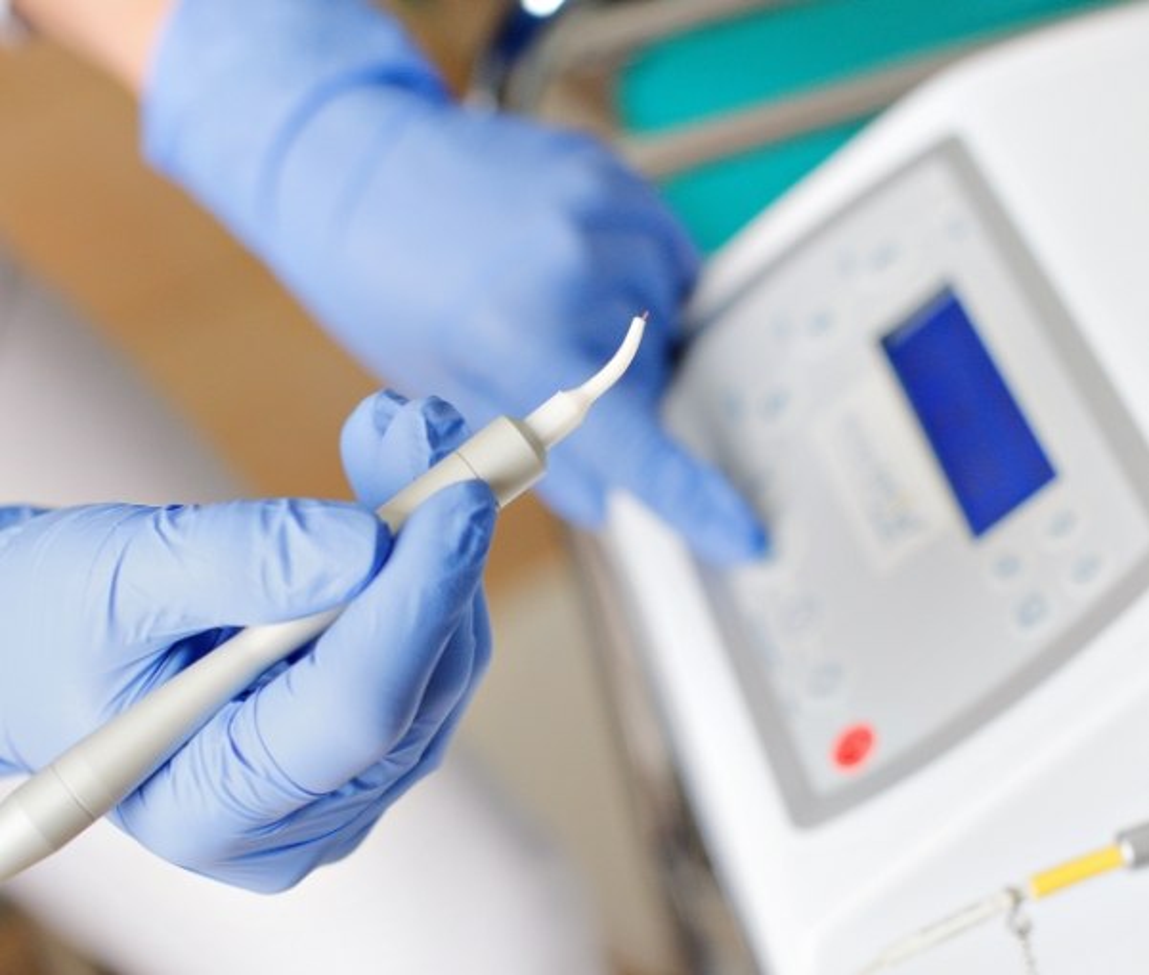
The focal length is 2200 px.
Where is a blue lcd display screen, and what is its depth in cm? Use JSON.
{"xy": [966, 411], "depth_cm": 53.9}
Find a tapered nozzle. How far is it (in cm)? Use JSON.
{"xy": [584, 394], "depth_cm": 41.5}
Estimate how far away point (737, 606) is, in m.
0.579
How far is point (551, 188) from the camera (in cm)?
62.5
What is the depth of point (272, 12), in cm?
67.9
